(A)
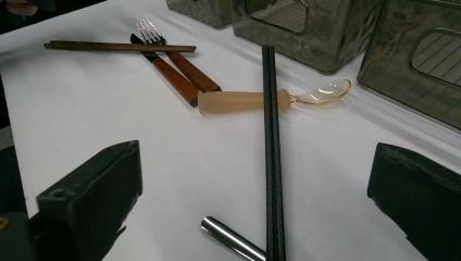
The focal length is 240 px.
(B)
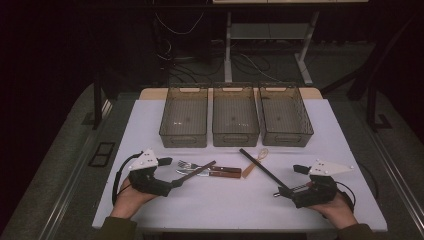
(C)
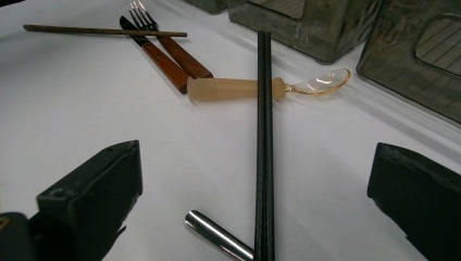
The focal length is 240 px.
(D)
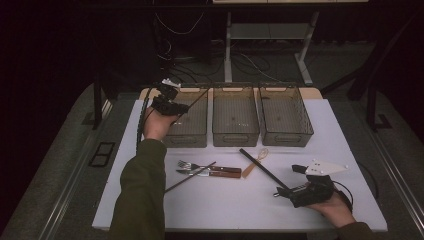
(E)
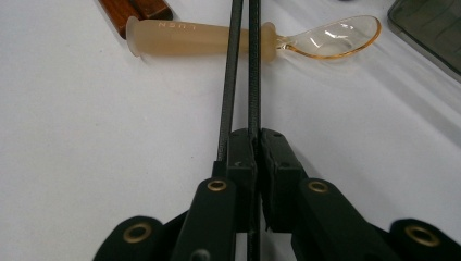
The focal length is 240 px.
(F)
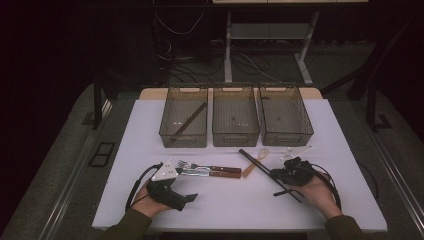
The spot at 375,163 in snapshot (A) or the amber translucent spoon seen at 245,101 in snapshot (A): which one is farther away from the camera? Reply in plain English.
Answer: The amber translucent spoon seen at 245,101 in snapshot (A) lies farther out.
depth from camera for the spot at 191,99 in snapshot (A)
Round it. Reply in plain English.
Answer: Close to 22 centimetres.
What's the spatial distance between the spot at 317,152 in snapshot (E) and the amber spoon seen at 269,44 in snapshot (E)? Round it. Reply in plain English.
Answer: They're about 6 centimetres apart.
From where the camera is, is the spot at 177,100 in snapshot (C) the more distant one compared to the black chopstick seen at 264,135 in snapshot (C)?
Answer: Yes
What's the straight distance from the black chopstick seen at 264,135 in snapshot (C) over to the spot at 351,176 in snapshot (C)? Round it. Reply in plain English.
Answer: 6 centimetres
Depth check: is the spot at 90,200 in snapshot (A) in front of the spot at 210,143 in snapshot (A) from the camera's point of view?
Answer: Yes
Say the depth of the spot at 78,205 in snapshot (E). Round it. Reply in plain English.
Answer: That's 11 centimetres.
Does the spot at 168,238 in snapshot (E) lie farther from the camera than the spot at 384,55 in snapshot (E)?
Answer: No
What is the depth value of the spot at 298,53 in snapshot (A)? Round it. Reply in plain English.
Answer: Maybe 24 centimetres.
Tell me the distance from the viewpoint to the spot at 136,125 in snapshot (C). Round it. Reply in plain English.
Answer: 19 centimetres, roughly.
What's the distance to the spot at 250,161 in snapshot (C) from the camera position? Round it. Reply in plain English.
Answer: That's 16 centimetres.
